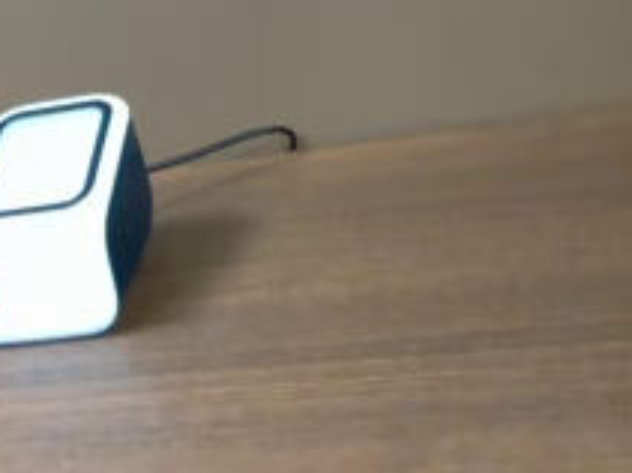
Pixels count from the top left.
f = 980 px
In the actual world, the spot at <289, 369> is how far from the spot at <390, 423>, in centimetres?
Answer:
They're about 6.3 centimetres apart.
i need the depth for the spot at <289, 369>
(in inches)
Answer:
17.4 inches or so.
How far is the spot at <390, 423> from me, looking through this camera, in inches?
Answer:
Maybe 15.7 inches.
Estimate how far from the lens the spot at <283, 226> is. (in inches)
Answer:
Roughly 22.3 inches from the viewpoint.
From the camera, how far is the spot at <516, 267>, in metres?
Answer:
The depth is 0.475 metres.
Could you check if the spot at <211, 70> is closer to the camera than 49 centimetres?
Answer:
No.
